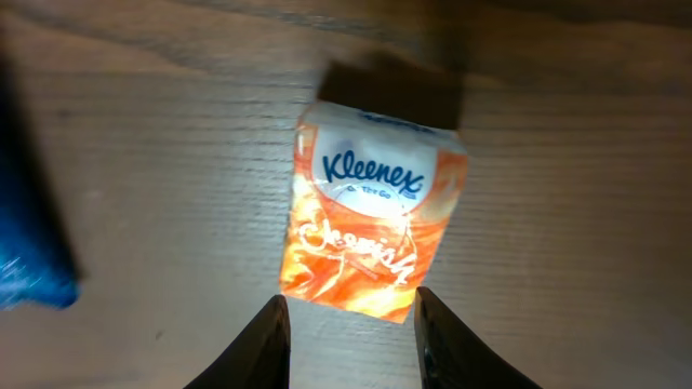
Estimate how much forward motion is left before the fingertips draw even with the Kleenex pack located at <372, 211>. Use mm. 26
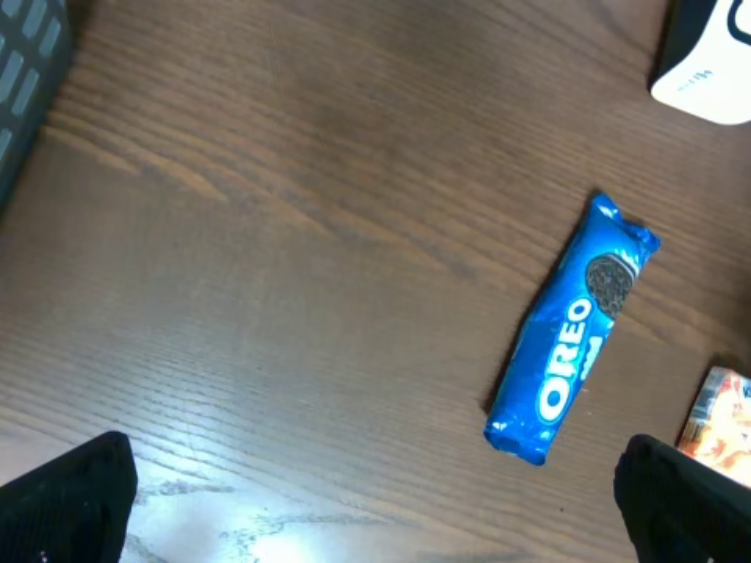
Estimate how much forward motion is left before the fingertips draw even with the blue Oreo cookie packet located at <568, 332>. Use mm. 229
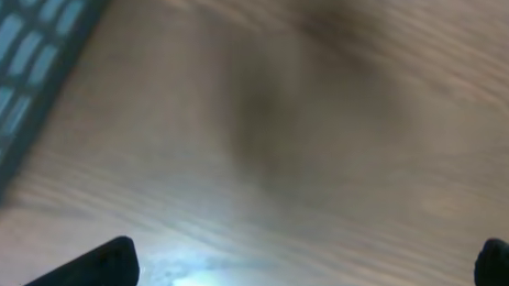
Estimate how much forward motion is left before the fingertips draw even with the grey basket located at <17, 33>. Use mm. 128
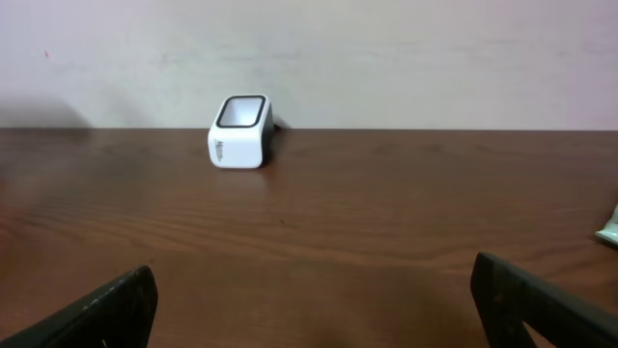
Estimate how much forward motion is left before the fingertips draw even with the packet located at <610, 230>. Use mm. 192
